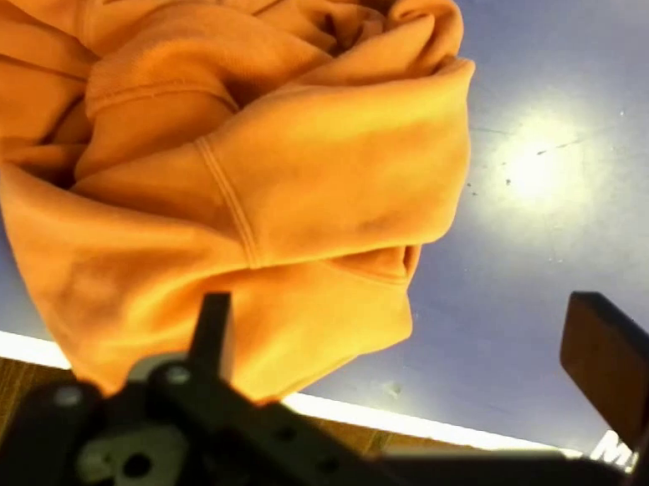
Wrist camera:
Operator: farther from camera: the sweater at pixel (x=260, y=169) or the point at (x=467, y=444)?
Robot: the point at (x=467, y=444)
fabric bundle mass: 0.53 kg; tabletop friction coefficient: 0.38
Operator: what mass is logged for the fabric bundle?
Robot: 0.53 kg
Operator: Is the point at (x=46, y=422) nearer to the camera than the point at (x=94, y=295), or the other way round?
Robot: the point at (x=46, y=422)
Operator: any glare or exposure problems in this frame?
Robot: Yes, there's a blown-out light reflection on the surface at the right.
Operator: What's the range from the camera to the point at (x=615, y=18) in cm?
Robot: 49.6 cm
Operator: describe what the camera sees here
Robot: A crumpled orange garment lies on a shiny blue-grey surface with a white edge, with dark gripper fingers in the foreground.
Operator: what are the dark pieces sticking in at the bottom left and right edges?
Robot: the gripper's fingers
